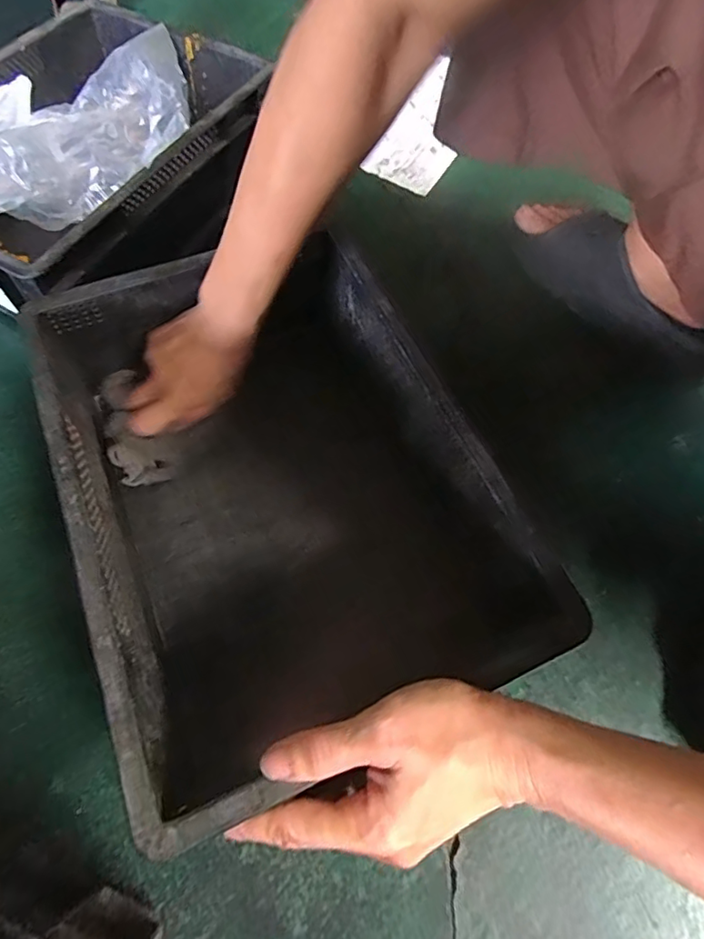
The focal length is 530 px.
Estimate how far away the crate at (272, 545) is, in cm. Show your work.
Opposite edges: (30, 303), (288, 799)
Physical span ≈ 39.2 cm
Span in pixels = √((288 - 30)² + (799 - 303)²) = 559 px
Depth = focal length × physical span / span in pixels = 530 × 39.2 / 559 = 37.2 cm
